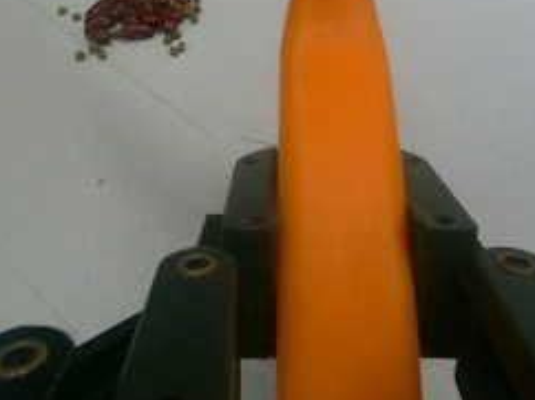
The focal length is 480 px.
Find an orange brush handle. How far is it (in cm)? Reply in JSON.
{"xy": [348, 334], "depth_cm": 7.3}
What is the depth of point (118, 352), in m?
0.065
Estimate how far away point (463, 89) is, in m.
0.233
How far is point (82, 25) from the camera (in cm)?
25.4
